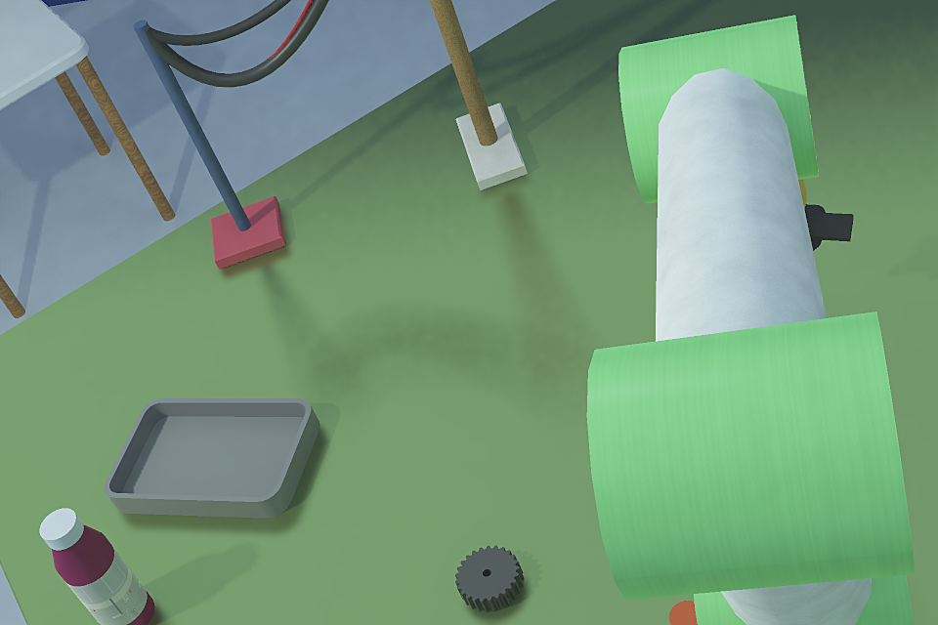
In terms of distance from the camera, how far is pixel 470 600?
1.071 meters

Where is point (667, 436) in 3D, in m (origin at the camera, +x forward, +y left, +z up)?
(0.530, -0.074, -0.046)

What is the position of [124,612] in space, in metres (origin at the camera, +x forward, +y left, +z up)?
(1.136, 0.274, -0.239)

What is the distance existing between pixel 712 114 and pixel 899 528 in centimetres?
35.0

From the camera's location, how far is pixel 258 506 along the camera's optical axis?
3.913 feet

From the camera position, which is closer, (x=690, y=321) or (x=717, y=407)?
(x=717, y=407)

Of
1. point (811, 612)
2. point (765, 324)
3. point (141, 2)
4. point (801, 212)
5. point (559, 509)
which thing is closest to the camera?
point (765, 324)

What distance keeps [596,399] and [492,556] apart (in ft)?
1.855

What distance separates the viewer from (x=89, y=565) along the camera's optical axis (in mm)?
1096

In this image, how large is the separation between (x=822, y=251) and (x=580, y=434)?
0.898ft

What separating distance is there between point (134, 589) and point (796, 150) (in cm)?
62.7

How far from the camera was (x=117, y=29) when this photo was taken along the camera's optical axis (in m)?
3.825

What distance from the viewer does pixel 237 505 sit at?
1.200 metres

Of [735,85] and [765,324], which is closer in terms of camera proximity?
[765,324]

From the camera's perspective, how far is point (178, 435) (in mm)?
1302

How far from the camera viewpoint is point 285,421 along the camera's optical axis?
4.185 feet

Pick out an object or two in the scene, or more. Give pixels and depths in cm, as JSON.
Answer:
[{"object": "tray", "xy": [214, 457], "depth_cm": 126.9}]

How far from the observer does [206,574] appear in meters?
1.178
